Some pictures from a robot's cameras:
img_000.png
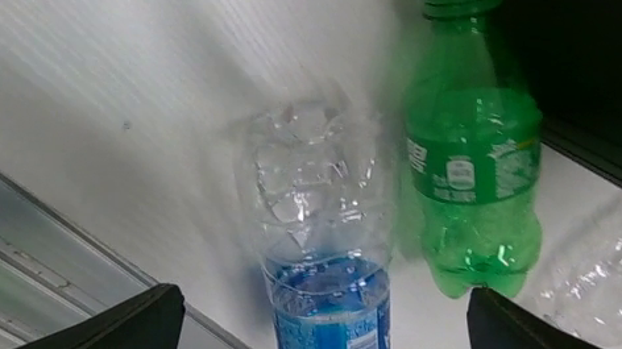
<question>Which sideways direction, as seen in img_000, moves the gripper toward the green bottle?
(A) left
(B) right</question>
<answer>B</answer>
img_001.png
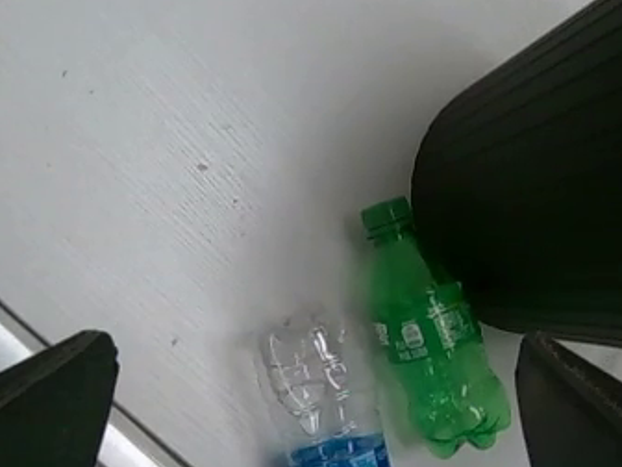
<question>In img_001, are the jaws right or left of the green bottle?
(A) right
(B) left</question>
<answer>B</answer>
